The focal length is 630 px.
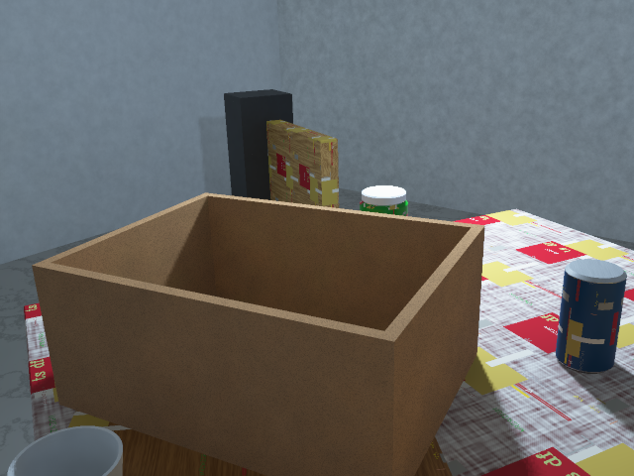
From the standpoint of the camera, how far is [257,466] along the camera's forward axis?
1.936 ft

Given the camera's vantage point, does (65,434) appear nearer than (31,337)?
Yes

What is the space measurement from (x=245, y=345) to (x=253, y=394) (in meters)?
0.05

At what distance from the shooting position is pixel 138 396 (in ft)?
2.10

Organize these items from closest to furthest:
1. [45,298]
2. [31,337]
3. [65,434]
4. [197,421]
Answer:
[65,434] < [197,421] < [45,298] < [31,337]

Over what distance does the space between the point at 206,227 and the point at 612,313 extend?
53.5 centimetres

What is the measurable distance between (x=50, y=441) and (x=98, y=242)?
0.26 m

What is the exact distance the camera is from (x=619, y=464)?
0.59 meters

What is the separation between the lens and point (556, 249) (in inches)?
43.94

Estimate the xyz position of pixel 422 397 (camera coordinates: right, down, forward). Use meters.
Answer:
(0.096, 0.145, 0.572)

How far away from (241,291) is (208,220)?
113 millimetres

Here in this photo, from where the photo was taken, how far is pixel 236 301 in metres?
0.55

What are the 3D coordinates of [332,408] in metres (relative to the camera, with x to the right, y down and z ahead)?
(0.013, 0.143, 0.525)

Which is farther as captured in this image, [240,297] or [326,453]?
[240,297]

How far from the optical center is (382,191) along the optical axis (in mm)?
1017

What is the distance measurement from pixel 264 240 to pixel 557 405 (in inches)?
16.59

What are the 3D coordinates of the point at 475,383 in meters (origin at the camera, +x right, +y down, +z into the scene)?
(0.184, 0.168, 0.723)

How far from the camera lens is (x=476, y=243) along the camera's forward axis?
2.293 feet

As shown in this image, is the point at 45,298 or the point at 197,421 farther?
the point at 45,298

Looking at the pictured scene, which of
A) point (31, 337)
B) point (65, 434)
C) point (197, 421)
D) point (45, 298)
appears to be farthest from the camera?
point (31, 337)

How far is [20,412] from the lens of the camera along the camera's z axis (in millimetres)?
2285

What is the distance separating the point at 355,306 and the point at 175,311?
0.31 metres

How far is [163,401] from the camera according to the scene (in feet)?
2.04
